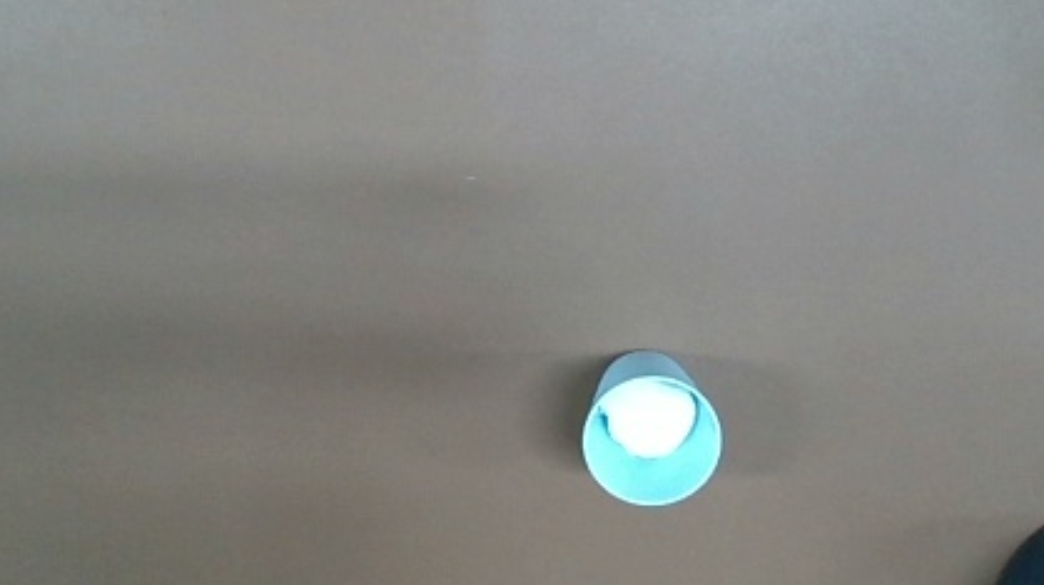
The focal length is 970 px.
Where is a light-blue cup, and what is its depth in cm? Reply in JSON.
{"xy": [639, 479], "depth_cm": 56.4}
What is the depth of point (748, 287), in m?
0.60
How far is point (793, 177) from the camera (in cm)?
58.1
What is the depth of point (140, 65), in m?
0.58
